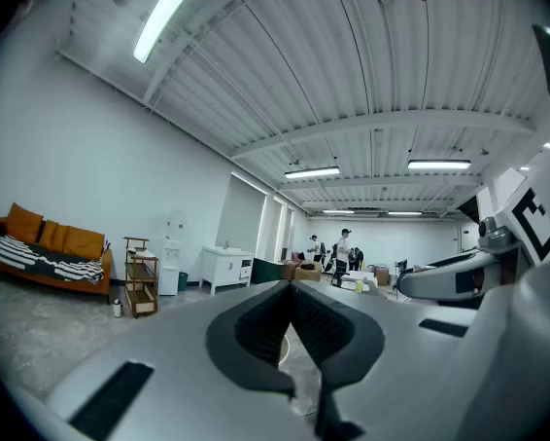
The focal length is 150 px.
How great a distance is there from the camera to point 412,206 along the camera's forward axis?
141.24 inches

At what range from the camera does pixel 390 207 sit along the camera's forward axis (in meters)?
4.063

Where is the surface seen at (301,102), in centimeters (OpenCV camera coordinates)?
(32.7, -153.3, 155.9)

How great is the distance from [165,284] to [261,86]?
298.3 centimetres

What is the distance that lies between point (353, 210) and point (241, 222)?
366.7 cm

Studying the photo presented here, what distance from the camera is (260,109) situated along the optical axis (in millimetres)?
1698

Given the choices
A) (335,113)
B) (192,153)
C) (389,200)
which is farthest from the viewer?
(389,200)

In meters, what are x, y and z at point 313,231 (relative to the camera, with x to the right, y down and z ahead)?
(1.424, 0.410, 5.355)

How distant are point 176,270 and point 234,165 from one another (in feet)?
8.088

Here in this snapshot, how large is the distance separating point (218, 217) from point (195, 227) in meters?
0.527

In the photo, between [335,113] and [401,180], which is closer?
[335,113]

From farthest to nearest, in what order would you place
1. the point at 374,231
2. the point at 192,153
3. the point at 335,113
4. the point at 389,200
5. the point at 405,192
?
the point at 374,231 → the point at 389,200 → the point at 405,192 → the point at 192,153 → the point at 335,113

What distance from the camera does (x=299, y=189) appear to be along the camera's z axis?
399.1 centimetres

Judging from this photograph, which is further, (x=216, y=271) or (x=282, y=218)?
(x=282, y=218)

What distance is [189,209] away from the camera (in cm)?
246.3

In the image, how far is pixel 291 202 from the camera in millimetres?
5097

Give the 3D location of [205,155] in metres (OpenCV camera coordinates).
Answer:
(-1.393, -1.265, 2.627)

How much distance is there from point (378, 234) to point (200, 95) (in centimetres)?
608.5

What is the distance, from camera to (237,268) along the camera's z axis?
2859 mm

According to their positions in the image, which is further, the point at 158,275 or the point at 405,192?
the point at 405,192

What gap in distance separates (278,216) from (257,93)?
377.2cm

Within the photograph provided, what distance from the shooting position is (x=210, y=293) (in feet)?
7.935

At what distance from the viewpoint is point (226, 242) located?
3.111 m
